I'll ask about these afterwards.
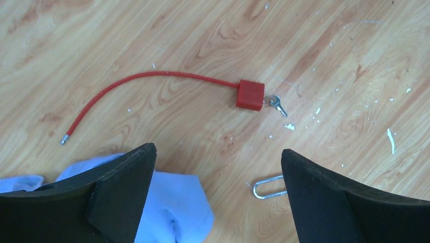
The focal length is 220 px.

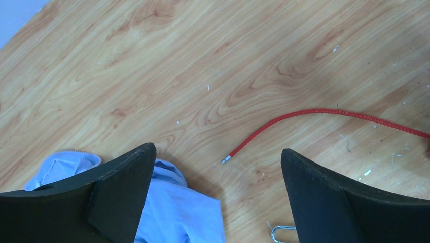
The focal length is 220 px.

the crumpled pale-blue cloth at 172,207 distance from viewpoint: 0.24 metres
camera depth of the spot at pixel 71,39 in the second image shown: 0.36 metres
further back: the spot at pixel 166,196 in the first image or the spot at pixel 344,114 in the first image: the spot at pixel 344,114 in the first image
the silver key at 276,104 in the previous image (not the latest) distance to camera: 0.28 metres
